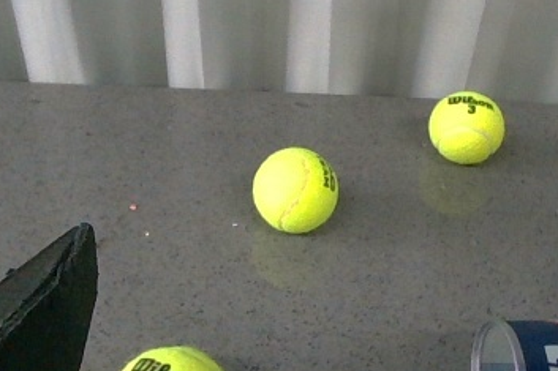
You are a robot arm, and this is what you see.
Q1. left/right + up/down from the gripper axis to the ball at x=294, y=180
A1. 0.6 cm to the left, 21.1 cm down

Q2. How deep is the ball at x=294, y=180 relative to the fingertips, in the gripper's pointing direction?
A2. 31.6 cm

